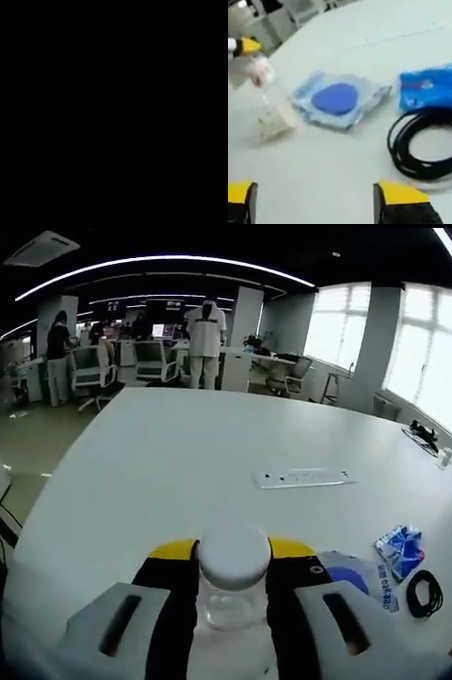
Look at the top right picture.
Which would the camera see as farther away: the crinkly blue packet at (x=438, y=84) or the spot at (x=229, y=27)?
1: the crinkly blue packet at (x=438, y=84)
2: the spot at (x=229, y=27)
2

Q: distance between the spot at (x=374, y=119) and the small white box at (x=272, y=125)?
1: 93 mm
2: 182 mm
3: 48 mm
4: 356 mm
2

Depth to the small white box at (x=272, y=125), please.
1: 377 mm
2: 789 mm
1

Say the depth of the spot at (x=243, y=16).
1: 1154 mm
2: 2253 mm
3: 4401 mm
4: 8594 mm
3

